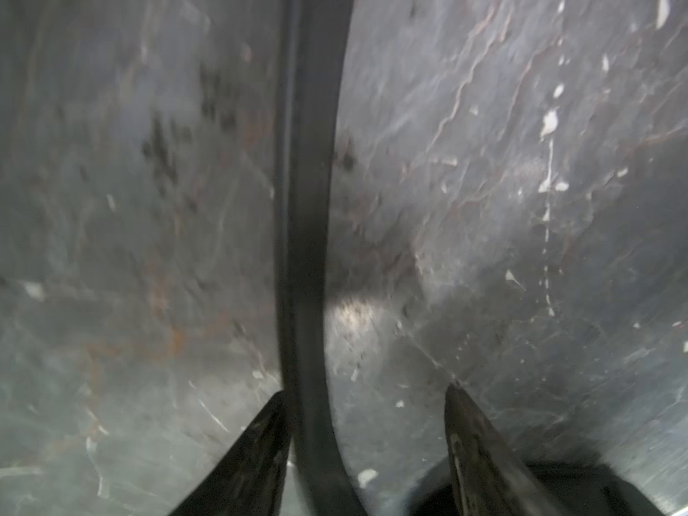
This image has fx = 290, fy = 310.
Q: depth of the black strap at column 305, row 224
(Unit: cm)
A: about 8.6 centimetres
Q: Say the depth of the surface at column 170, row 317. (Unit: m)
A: about 0.096 metres
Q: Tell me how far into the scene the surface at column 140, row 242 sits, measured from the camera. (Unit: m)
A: about 0.085 metres
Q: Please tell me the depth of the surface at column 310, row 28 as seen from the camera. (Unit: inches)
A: about 2.7 inches
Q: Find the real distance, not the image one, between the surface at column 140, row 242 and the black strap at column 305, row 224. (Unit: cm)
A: about 4.5 centimetres
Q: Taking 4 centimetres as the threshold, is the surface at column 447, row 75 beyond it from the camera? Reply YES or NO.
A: YES
